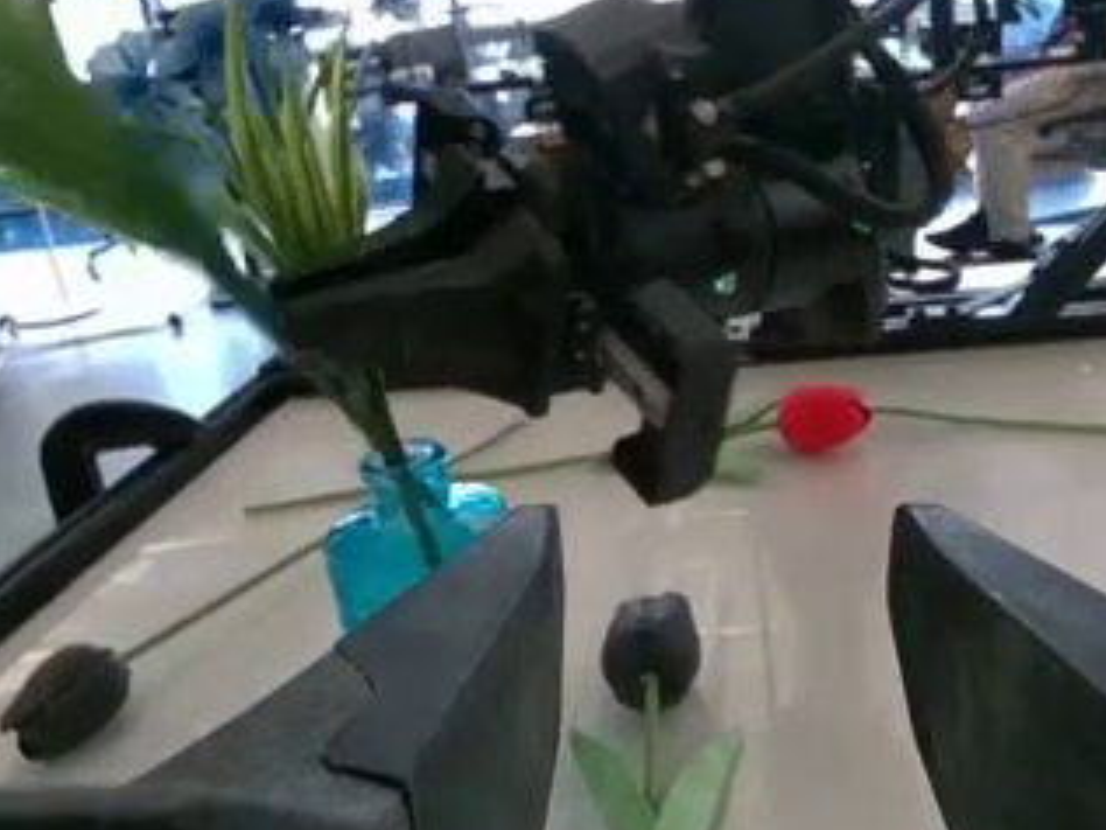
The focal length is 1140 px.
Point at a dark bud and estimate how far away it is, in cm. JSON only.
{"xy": [652, 649], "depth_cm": 39.8}
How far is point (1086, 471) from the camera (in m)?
0.535
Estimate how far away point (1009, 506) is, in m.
0.513
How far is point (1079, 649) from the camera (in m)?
0.074
